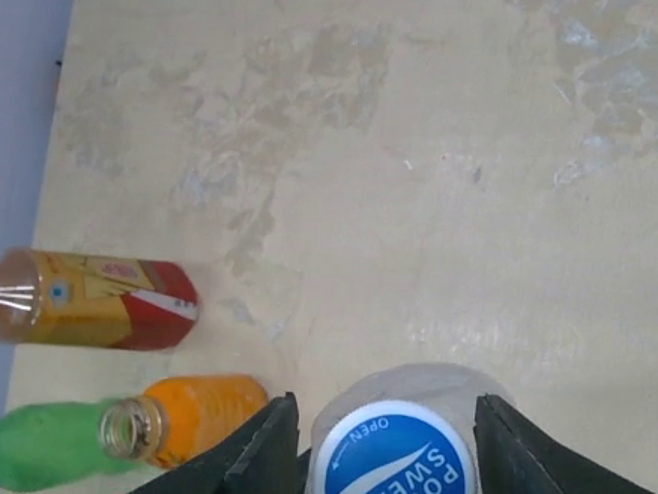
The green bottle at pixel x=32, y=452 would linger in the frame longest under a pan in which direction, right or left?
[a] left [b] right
[a]

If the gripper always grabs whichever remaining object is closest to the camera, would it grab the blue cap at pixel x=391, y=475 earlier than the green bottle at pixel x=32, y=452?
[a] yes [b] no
[a]

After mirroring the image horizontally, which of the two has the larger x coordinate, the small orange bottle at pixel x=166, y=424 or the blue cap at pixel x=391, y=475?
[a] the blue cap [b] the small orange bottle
[b]

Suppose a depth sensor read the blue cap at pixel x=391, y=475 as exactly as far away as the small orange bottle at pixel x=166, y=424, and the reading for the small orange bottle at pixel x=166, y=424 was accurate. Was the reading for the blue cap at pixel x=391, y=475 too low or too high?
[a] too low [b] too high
[b]

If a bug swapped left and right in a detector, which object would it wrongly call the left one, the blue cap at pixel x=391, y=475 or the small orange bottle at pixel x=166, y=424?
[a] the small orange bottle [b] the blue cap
[b]

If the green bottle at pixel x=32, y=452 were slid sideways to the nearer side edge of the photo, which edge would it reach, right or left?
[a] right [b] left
[b]

